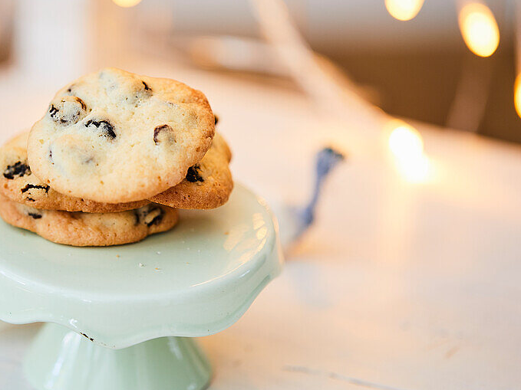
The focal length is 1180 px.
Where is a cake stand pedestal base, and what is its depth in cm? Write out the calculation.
Location: (115, 371)
Opposite edges: (24, 366), (209, 378)
Size in the image = √((209 − 24)² + (378 − 366)²) = 185 px
Physical size ≈ 7.4 cm
Distance = focal length × physical size / size in the image = 1180 × 7.4 / 185 = 47.2 cm
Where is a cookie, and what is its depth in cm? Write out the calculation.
Location: (120, 136)
Opposite edges: (27, 153), (212, 119)
Size in the image = √((212 − 27)² + (153 − 119)²) = 188 px
Physical size ≈ 7.0 cm
Distance = focal length × physical size / size in the image = 1180 × 7.0 / 188 = 43.9 cm
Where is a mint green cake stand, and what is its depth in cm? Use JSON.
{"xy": [121, 299], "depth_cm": 42.2}
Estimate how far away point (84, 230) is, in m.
0.446
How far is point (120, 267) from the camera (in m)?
0.438
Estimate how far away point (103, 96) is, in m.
0.456
